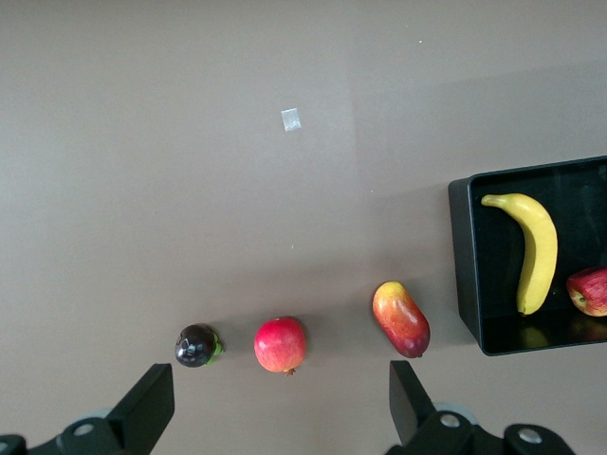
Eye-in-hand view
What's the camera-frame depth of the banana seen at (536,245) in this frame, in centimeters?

The camera sees the banana seen at (536,245) at a depth of 52.4 centimeters.

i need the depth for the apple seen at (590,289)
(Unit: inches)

The estimated depth of the apple seen at (590,289) from the camera is 20.2 inches.

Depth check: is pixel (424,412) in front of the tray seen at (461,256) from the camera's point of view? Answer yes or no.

yes

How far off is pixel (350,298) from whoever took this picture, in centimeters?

The z-distance from the camera to pixel (350,298) is 57.8 centimeters.

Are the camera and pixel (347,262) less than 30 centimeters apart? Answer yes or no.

no

